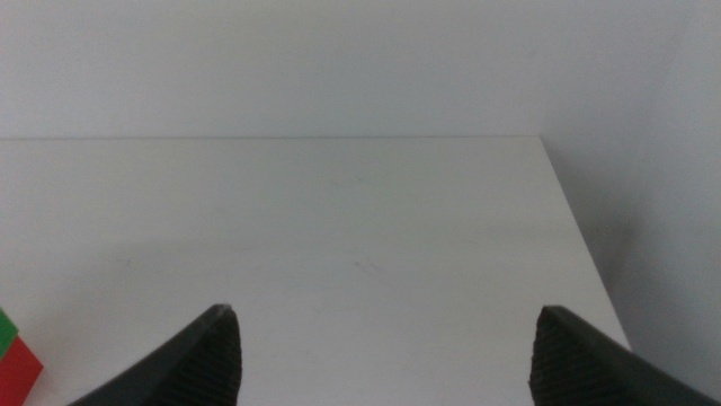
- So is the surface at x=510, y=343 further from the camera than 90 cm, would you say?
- No.
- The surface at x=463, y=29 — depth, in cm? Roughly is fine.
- 58 cm.
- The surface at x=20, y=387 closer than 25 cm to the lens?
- No.
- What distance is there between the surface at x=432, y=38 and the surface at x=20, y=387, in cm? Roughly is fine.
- 52 cm.
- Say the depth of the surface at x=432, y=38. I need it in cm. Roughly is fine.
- 59 cm.
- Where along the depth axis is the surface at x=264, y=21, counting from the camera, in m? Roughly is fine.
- 0.58 m.
